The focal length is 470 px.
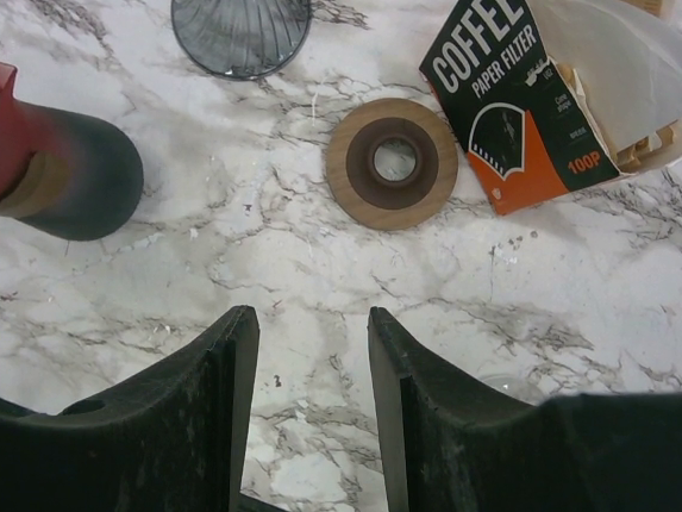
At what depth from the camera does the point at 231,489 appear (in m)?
0.110

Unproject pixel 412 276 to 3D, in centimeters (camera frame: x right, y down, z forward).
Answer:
(5.6, 1.6, 36.7)

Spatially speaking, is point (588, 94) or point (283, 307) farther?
point (283, 307)

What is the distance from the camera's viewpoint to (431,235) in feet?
1.208

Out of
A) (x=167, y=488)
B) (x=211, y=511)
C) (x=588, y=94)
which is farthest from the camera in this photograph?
(x=588, y=94)

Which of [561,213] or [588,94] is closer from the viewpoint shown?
[588,94]

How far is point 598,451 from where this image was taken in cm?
3.1

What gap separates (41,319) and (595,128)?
40.4cm

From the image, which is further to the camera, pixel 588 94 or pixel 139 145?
pixel 139 145

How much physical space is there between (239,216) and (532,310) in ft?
0.793

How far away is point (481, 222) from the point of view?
37.0 centimetres

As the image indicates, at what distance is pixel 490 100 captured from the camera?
305 mm

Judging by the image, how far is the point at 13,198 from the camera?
238mm

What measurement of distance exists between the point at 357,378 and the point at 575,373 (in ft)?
0.568

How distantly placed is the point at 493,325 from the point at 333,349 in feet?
0.416

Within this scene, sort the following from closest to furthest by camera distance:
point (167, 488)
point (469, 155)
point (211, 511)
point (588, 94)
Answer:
point (167, 488) → point (211, 511) → point (588, 94) → point (469, 155)

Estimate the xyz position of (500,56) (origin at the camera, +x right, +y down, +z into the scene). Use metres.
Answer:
(0.093, -0.117, 0.275)

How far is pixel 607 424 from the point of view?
32 mm

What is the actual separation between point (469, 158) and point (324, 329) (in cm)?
17.3

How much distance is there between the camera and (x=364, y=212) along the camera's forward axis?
35.4cm

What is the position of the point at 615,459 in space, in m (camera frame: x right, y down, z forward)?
(0.018, 0.013, 0.030)

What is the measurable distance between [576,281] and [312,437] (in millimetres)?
242

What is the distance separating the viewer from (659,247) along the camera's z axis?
375 mm
